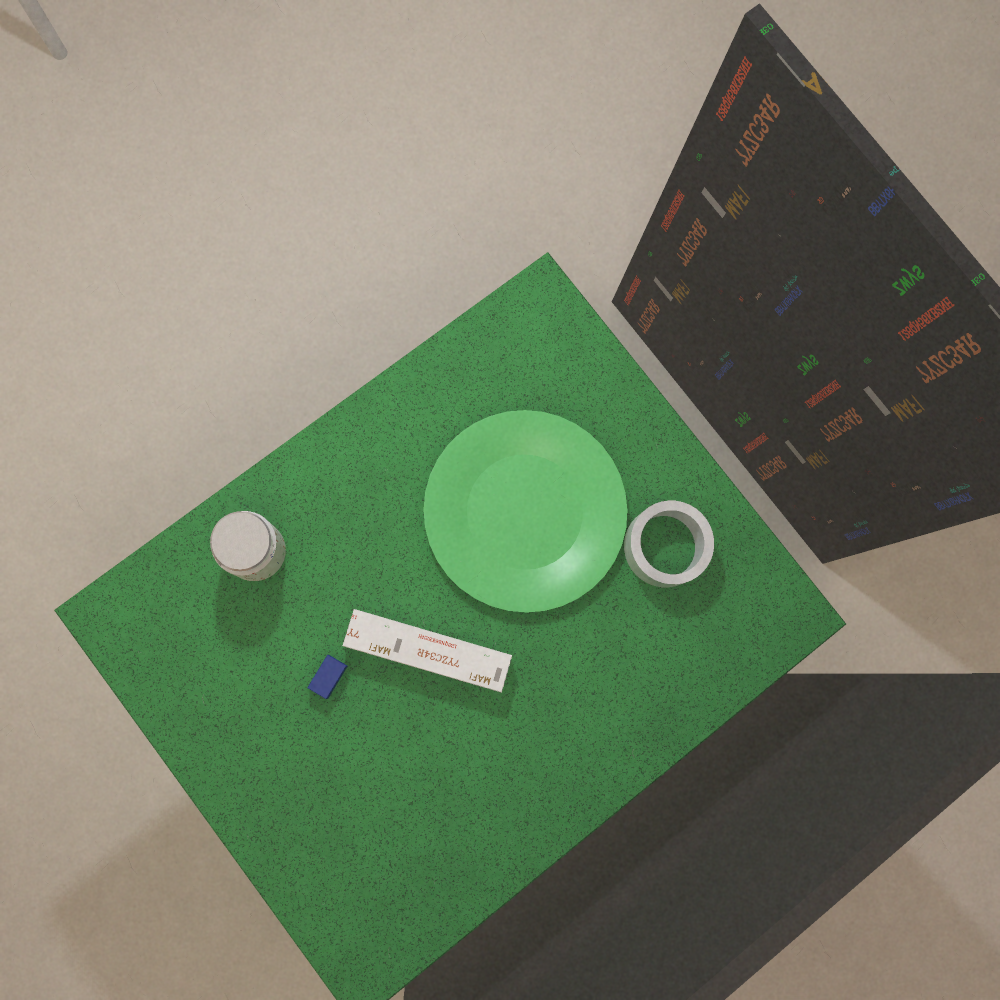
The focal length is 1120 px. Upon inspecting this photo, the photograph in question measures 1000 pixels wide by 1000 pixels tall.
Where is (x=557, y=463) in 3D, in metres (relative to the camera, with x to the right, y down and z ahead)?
(0.070, -0.045, 1.369)

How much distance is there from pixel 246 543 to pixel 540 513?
35.3 centimetres

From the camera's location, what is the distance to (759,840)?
3.808 ft

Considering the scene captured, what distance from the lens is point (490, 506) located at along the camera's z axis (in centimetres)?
135.7

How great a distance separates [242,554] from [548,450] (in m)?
0.387

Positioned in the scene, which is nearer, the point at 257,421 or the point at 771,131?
the point at 771,131

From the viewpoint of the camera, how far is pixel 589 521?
53.47 inches

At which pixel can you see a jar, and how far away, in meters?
[247, 546], 1.234 meters

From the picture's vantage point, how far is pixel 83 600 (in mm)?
1318

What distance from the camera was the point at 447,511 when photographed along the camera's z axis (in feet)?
4.416

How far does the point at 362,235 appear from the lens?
81.18 inches

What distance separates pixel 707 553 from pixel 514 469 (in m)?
0.252

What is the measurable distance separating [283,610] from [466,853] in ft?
1.164

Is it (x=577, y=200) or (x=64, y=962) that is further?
(x=577, y=200)

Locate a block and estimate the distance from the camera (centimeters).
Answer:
(327, 677), 129.5 centimeters

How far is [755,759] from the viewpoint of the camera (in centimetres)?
145.6

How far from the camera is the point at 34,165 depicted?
2049 mm

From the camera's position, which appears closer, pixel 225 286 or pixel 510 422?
pixel 510 422

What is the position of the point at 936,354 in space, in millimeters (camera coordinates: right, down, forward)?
(495, -165, 1272)
